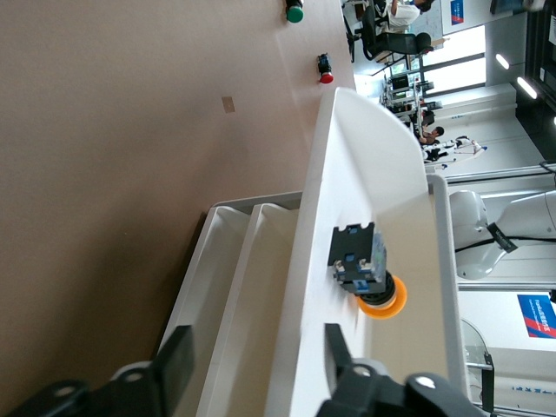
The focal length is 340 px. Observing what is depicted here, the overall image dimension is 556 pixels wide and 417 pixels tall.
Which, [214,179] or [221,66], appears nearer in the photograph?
[214,179]

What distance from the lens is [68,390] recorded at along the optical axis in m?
0.10

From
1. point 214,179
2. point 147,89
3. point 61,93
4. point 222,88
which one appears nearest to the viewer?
point 61,93

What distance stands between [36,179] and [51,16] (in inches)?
5.48

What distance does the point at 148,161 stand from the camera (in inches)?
14.17

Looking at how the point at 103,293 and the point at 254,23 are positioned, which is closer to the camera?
the point at 103,293

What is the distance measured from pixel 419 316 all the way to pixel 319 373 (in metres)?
0.14

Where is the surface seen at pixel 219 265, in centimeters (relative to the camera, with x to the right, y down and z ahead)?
(-7.4, 6.4, 40.6)

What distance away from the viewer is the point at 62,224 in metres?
0.27

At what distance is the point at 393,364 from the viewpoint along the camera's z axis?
27.6cm

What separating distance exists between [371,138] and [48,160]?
265 millimetres

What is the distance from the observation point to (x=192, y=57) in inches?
17.43

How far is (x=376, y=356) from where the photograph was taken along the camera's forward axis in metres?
0.29

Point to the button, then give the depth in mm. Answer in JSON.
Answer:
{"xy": [365, 270], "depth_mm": 213}

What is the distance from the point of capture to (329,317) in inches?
8.09

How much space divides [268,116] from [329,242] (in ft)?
1.50

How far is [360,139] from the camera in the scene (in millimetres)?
289

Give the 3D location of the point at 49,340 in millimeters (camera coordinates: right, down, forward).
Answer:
(-176, 97, 254)
